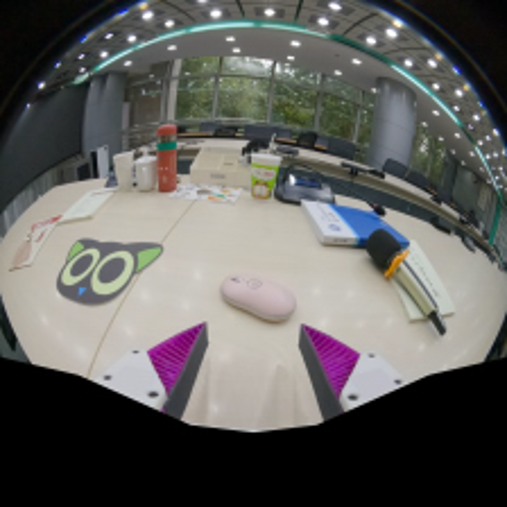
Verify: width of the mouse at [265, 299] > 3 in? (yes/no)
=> No.
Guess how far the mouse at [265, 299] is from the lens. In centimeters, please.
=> From the lens, the mouse at [265, 299] is about 24.6 cm away.
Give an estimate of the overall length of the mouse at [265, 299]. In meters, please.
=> The actual length of the mouse at [265, 299] is close to 0.100 m.
